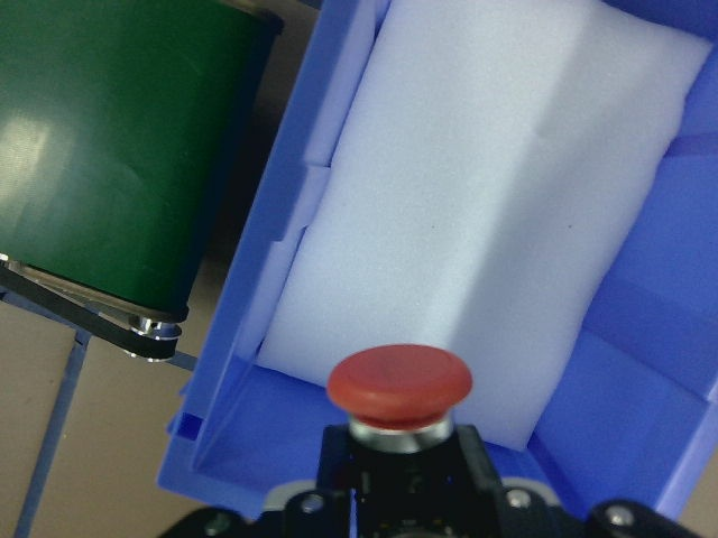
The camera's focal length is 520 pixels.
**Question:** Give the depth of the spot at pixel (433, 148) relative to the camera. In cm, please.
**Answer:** Roughly 30.8 cm.

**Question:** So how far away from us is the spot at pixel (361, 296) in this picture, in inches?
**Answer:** It's roughly 12.7 in from the lens.

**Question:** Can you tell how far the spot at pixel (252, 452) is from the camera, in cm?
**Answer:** 25.5 cm or so.

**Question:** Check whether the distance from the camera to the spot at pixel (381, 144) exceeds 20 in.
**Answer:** No.

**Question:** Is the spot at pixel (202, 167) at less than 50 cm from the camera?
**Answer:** Yes.

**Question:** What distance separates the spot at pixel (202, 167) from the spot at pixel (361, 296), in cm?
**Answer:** Close to 12.2 cm.

